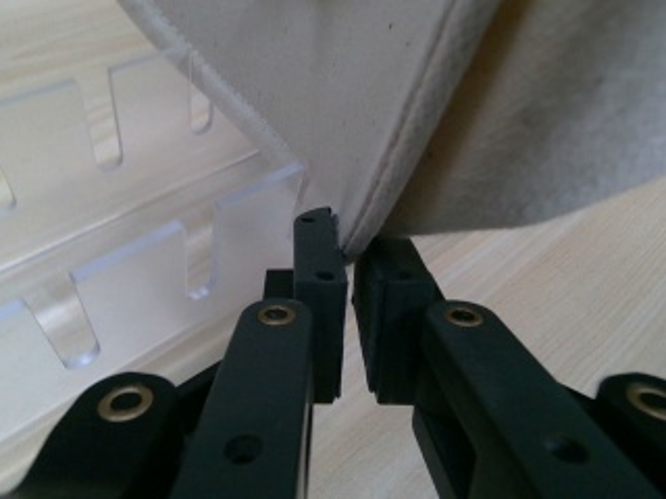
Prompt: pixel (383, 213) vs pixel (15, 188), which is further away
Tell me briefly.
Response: Pixel (15, 188), it's more distant.

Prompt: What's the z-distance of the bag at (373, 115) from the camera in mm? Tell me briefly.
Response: Roughly 93 mm from the viewpoint.

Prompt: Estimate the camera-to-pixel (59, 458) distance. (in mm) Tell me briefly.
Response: It's about 50 mm away.

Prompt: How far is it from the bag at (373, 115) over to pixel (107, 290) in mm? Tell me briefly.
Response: Best guess: 78 mm.

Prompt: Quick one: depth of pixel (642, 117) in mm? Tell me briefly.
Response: 75 mm.

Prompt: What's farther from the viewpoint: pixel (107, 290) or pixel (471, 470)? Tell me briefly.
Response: Pixel (107, 290) is deeper.

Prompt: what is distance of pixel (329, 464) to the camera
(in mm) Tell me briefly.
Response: The camera is 154 mm from pixel (329, 464).

